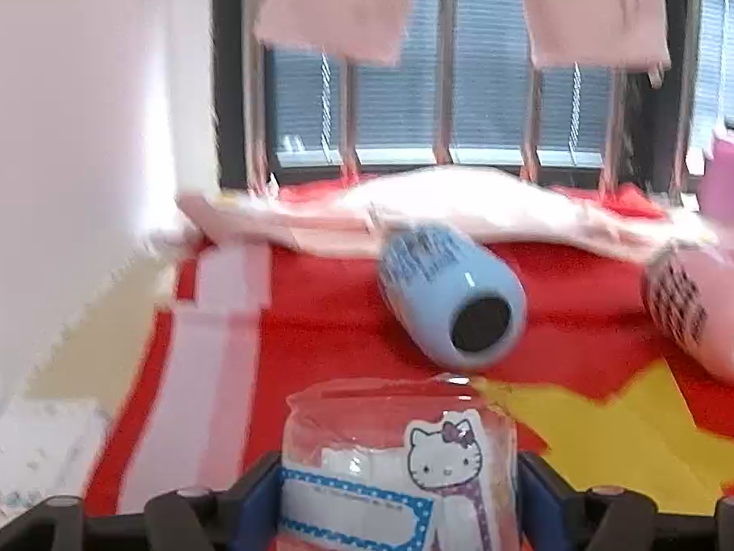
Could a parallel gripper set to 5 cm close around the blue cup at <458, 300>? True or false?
false
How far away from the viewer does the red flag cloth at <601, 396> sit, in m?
0.378 m
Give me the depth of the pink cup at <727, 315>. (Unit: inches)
14.4 in
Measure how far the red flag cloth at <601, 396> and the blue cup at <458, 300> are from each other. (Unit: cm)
11.3 cm
